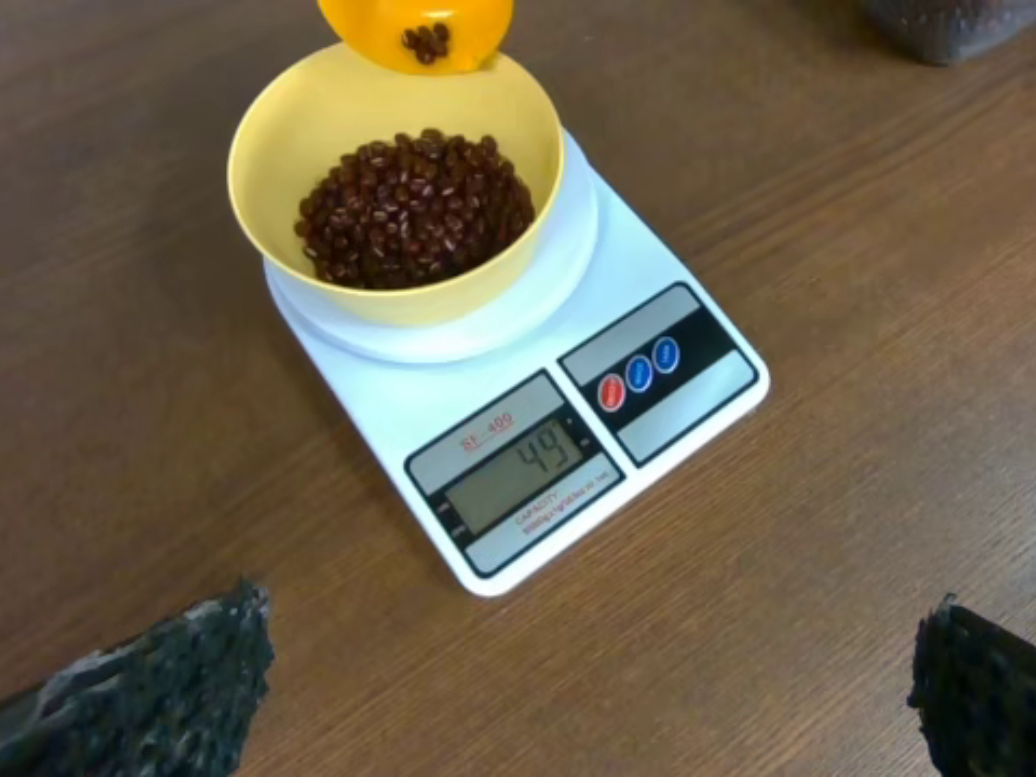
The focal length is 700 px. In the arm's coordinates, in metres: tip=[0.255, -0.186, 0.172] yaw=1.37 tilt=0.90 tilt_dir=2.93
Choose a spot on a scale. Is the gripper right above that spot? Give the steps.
Scale: pixel (532, 406)
Where the gripper would land: (589, 693)
Offset right in the image ≈ -0.025 m
Offset up in the image ≈ 0.105 m
Image right, in the arm's axes = (cos(yaw), sin(yaw)) = (cos(1.37), sin(1.37)) = (0.199, 0.980)
Image up, in the arm's axes = (-sin(yaw), cos(yaw)) = (-0.980, 0.199)
Move = offset right × image right + offset up × image up = -0.025 × (0.199, 0.980) + 0.105 × (-0.980, 0.199) = (-0.108, -0.004) m
Target = tip + move = (0.255, -0.186) + (-0.108, -0.004) = (0.147, -0.190) m
Distance to move = √((-0.108)² + (-0.004)²) = 0.108 m
Lined up (within 0.02 m)? 0.108 ≥ 0.02, so no
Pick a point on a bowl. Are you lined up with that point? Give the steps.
Bowl: pixel (335, 104)
Where the gripper would land: (589, 693)
Offset right in the image ≈ -0.107 m
Offset up in the image ≈ 0.213 m
Image right, in the arm's axes = (cos(yaw), sin(yaw)) = (cos(1.37), sin(1.37)) = (0.199, 0.980)
Image up, in the arm's axes = (-sin(yaw), cos(yaw)) = (-0.980, 0.199)
Move = offset right × image right + offset up × image up = -0.107 × (0.199, 0.980) + 0.213 × (-0.980, 0.199) = (-0.230, -0.062) m
Target = tip + move = (0.255, -0.186) + (-0.230, -0.062) = (0.025, -0.248) m
Distance to move = √((-0.230)² + (-0.062)²) = 0.238 m
Lined up (within 0.02 m)? 0.238 ≥ 0.02, so no
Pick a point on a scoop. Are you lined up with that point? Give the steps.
Scoop: pixel (383, 50)
Where the gripper would land: (589, 693)
Offset right in the image ≈ -0.075 m
Offset up in the image ≈ 0.199 m
Image right, in the arm's axes = (cos(yaw), sin(yaw)) = (cos(1.37), sin(1.37)) = (0.199, 0.980)
Image up, in the arm's axes = (-sin(yaw), cos(yaw)) = (-0.980, 0.199)
Move = offset right × image right + offset up × image up = -0.075 × (0.199, 0.980) + 0.199 × (-0.980, 0.199) = (-0.210, -0.034) m
Target = tip + move = (0.255, -0.186) + (-0.210, -0.034) = (0.045, -0.220) m
Distance to move = √((-0.210)² + (-0.034)²) = 0.213 m
Lined up (within 0.02 m)? 0.213 ≥ 0.02, so no
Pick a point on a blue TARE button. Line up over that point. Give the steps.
Blue TARE button: pixel (668, 348)
Where the gripper would land: (589, 693)
Offset right in the image ≈ 0.031 m
Offset up in the image ≈ 0.134 m
Image right, in the arm's axes = (cos(yaw), sin(yaw)) = (cos(1.37), sin(1.37)) = (0.199, 0.980)
Image up, in the arm's axes = (-sin(yaw), cos(yaw)) = (-0.980, 0.199)
Move = offset right × image right + offset up × image up = 0.031 × (0.199, 0.980) + 0.134 × (-0.980, 0.199) = (-0.125, 0.057) m
Target = tip + move = (0.255, -0.186) + (-0.125, 0.057) = (0.130, -0.129) m
Distance to move = √((-0.125)² + 0.057²) = 0.137 m
Lined up before the move (within 0.02 m)? 0.137 ≥ 0.02, so no
